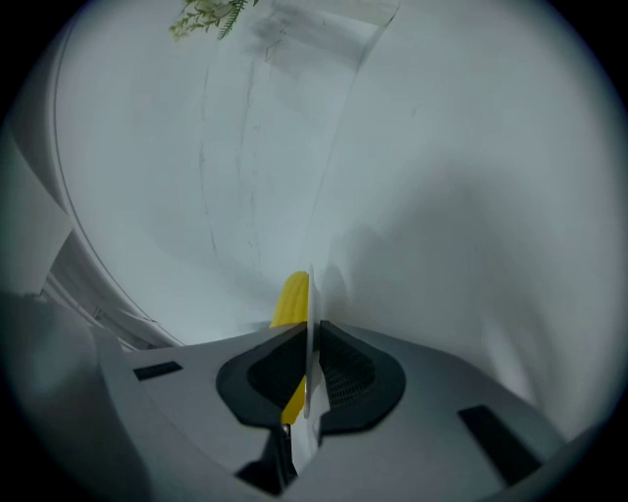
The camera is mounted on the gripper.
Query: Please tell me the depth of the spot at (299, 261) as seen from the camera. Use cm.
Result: 54.8 cm.
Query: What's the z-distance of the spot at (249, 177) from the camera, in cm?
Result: 34.3 cm.
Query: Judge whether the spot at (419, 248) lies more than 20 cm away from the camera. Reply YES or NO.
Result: NO.
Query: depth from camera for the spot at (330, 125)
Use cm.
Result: 27.4 cm.
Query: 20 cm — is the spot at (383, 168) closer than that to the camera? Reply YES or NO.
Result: YES.
